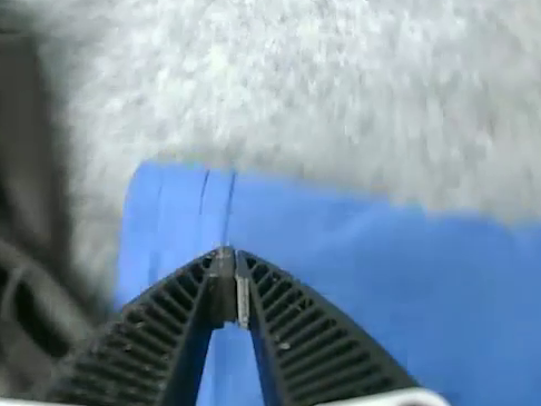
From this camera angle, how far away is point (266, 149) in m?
0.151

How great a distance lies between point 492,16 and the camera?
148 mm

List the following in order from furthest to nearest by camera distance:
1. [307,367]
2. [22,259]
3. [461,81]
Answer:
[461,81] → [22,259] → [307,367]

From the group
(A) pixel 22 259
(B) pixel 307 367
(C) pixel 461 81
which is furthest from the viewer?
(C) pixel 461 81

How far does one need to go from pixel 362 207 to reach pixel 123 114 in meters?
0.076

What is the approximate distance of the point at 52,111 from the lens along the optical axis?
145mm

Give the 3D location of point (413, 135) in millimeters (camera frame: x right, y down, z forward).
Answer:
(43, -20, 153)

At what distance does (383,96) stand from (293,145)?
0.099ft

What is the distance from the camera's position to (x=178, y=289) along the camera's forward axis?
0.112 meters

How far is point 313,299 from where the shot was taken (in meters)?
0.109

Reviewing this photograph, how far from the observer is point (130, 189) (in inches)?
5.92

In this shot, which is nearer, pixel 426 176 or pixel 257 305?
pixel 257 305

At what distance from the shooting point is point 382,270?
15.1cm

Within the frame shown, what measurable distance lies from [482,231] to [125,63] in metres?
0.114

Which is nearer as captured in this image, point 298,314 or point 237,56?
point 298,314

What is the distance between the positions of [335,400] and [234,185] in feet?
0.255

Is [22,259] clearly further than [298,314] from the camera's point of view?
Yes

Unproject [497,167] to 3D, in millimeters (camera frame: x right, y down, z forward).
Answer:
(69, -11, 157)

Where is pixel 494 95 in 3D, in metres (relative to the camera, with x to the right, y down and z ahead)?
(0.067, -0.032, 0.152)

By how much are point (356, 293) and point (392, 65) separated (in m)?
0.068

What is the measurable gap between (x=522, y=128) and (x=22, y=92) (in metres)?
0.144

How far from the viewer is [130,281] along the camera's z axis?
15.2cm

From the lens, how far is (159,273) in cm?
14.9
